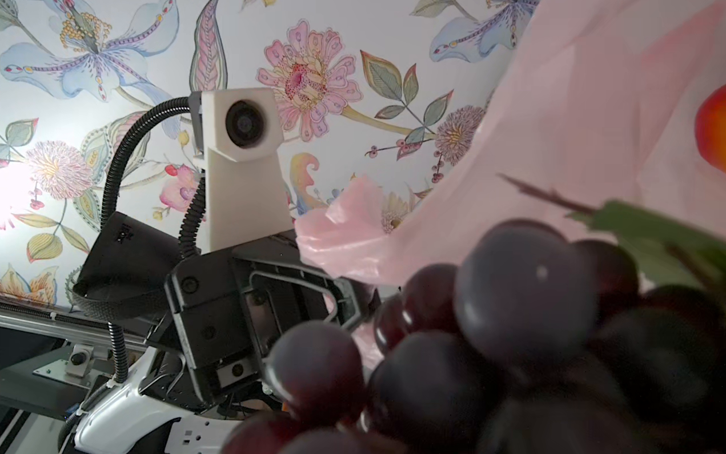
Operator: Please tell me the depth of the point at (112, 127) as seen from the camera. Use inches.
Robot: Approx. 22.8 inches.
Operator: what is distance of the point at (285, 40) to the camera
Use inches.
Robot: Approx. 21.3 inches.
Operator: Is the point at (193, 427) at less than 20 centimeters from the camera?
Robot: No.
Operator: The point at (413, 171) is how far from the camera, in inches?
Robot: Approx. 25.8 inches.
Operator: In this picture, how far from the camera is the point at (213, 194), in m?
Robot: Approx. 0.197 meters.
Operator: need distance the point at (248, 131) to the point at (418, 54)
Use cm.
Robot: Approx. 43.6 centimeters.
